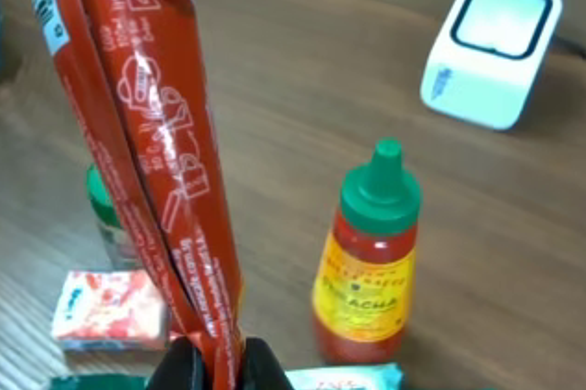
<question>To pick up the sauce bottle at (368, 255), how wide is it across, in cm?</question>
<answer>Roughly 4.7 centimetres.</answer>
